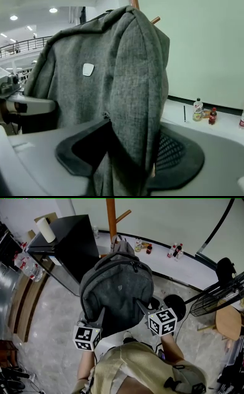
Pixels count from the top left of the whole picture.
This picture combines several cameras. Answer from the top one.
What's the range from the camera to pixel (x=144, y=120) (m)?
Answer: 0.093 metres
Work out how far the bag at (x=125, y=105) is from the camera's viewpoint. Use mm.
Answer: 100 millimetres
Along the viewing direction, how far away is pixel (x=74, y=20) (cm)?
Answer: 442.3 centimetres
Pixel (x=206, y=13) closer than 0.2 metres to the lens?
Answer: no
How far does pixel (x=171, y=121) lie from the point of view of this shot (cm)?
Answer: 93.0 centimetres
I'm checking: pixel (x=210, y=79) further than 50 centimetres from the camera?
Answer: yes
